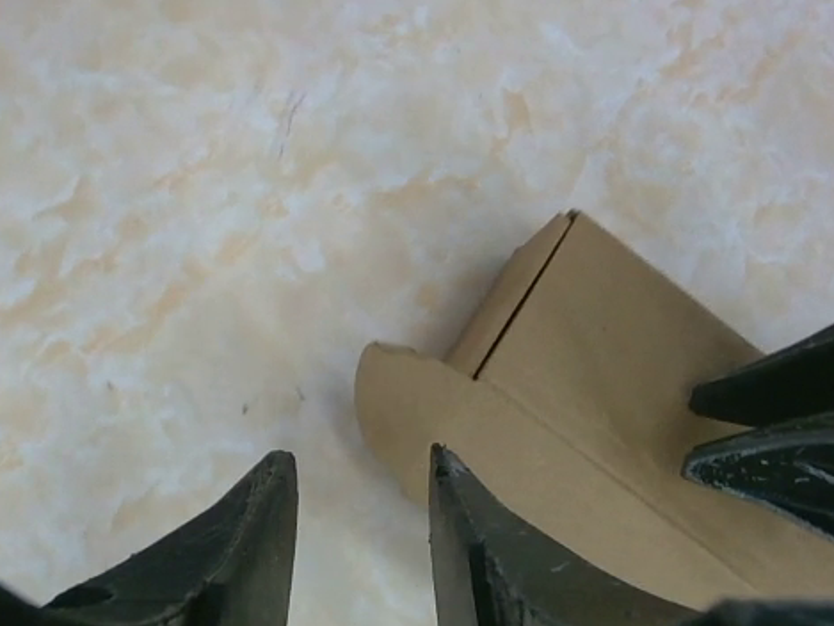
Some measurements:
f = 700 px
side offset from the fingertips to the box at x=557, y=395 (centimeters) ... 7.3 right
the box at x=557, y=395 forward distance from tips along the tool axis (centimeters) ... 8.0
